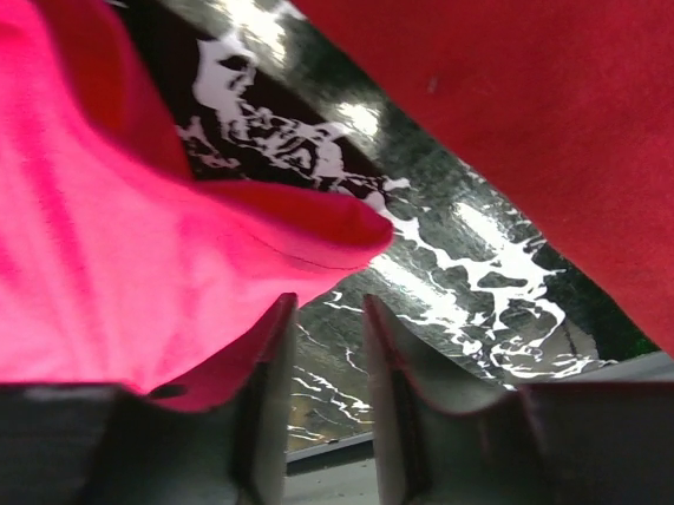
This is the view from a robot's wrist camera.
Which one is more in the foreground, the spot at (x=77, y=306) or the spot at (x=348, y=142)?
1) the spot at (x=348, y=142)
2) the spot at (x=77, y=306)
1

i need the depth for the spot at (x=495, y=289)
1) 12.0 inches
2) 6.9 inches
2

The spot at (x=130, y=321) and the spot at (x=575, y=69): which is further from the camera?
1) the spot at (x=130, y=321)
2) the spot at (x=575, y=69)
1

At what distance from the camera does the spot at (x=530, y=199) appear?
1) 4.7 inches
2) 2.6 inches
1

Less than 1 inch between the lens and the spot at (x=568, y=1)?
1) No
2) Yes
1

What is the distance between the spot at (x=575, y=69) and the spot at (x=568, y=1), measured point to point?
0.5 inches

